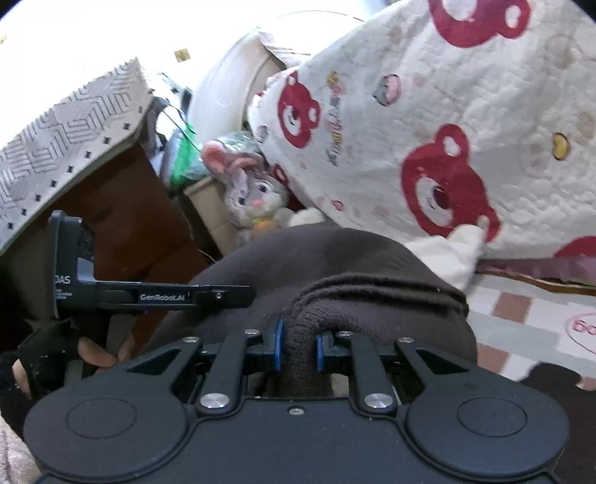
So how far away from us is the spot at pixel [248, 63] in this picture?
1.141 metres.
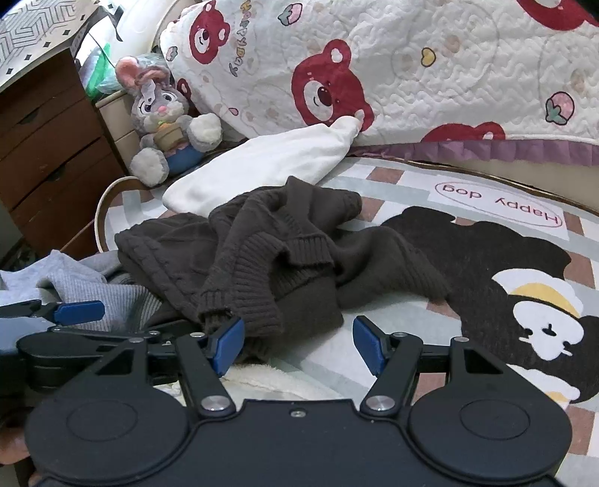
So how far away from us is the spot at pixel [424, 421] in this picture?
0.050 metres.
